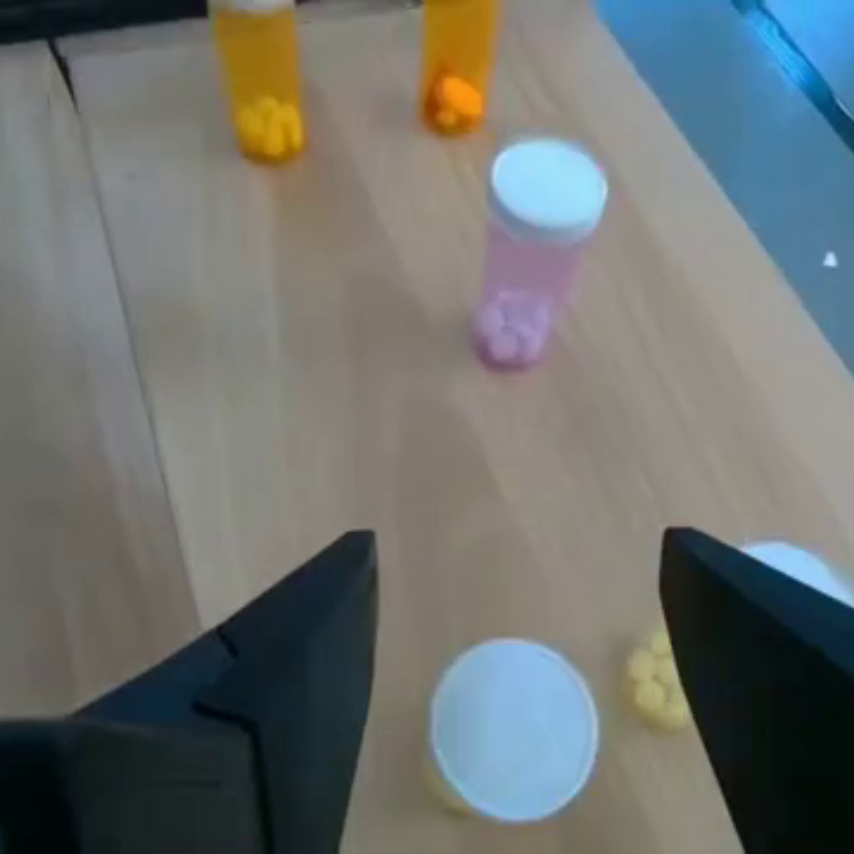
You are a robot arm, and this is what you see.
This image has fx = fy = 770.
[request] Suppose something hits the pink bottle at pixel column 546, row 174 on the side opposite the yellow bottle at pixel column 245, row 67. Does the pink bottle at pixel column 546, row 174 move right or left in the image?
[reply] left
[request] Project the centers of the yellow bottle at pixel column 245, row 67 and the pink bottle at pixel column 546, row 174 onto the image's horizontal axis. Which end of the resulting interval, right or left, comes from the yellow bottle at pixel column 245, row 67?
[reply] left
